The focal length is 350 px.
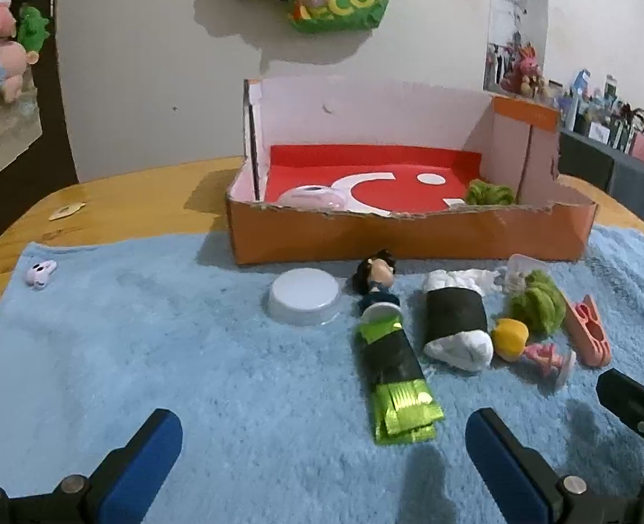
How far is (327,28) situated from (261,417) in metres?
1.221

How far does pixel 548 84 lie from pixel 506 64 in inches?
7.59

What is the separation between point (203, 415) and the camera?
0.419 feet

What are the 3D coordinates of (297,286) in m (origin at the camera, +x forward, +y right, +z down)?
(0.185, -0.013, 0.013)

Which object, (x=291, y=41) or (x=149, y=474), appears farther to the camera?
(x=291, y=41)

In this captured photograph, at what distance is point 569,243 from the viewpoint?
21.9 cm

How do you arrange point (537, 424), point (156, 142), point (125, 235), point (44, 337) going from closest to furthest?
point (537, 424)
point (44, 337)
point (125, 235)
point (156, 142)

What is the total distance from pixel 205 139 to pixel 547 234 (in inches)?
51.52

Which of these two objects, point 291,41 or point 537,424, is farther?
point 291,41

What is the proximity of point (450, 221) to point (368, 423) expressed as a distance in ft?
0.416

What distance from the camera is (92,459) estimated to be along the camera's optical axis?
0.104m

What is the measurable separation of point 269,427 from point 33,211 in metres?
0.506

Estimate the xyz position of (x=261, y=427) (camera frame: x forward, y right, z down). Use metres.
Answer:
(0.124, -0.024, 0.065)

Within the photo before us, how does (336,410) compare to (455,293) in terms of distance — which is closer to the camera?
(336,410)

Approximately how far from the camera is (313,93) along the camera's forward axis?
0.349 metres

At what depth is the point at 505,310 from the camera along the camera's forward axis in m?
0.183

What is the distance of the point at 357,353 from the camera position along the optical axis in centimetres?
15.7

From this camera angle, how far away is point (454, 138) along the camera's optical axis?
377mm

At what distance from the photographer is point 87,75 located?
1024 mm

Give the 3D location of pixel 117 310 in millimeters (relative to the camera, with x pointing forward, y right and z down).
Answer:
(183, -126, 26)

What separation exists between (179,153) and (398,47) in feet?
3.104

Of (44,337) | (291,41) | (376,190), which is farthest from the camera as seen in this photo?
(291,41)

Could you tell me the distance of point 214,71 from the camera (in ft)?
3.662
